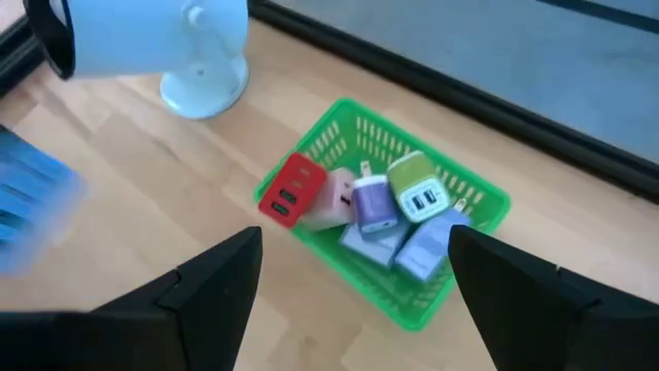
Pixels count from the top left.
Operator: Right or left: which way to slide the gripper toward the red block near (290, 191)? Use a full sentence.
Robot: Relative to the gripper, the red block near (290, 191) is on the left.
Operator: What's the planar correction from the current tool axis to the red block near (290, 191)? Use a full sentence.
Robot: In the gripper's frame, pointing the fingers straight at the red block near (290, 191) calls for a shift of 3.5 centimetres left and 2.6 centimetres down.
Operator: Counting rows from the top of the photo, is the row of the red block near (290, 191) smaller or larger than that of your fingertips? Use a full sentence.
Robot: The row number is smaller for the red block near (290, 191).
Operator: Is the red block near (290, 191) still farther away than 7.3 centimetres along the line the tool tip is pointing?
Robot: yes
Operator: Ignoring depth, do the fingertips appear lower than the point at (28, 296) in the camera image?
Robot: No.
